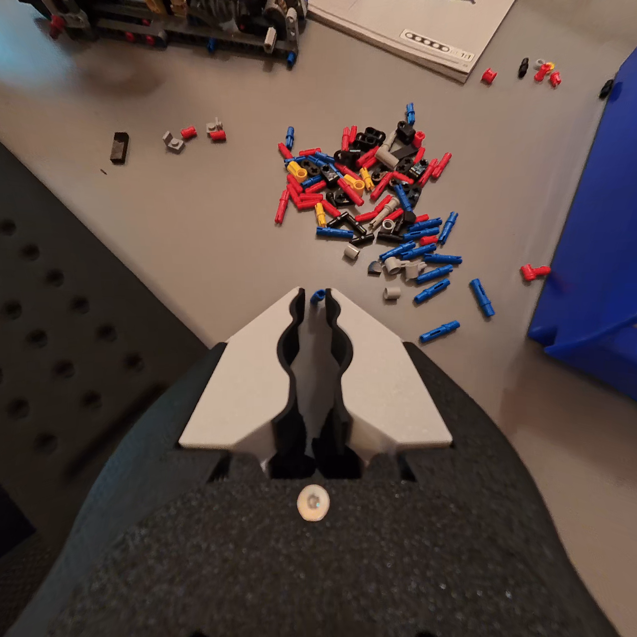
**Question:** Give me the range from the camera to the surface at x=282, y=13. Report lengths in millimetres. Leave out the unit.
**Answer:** 202

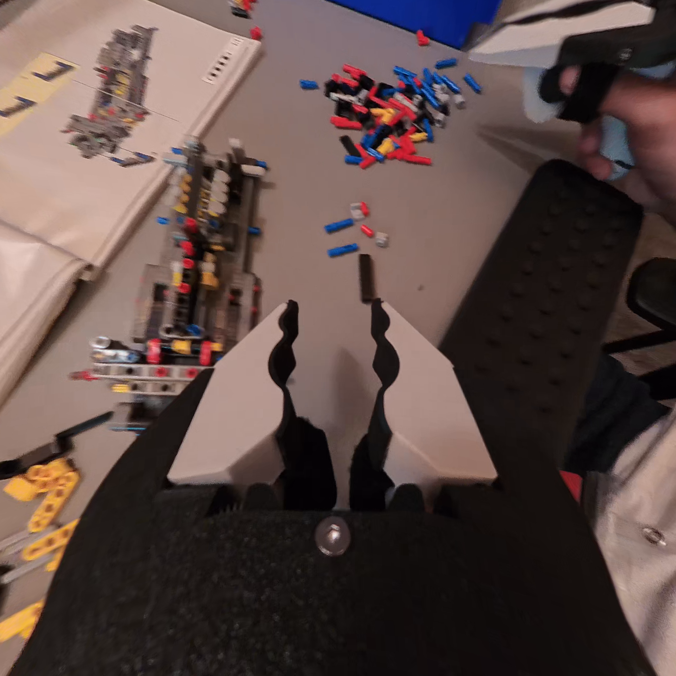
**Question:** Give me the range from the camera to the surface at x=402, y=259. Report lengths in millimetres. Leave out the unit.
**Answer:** 228

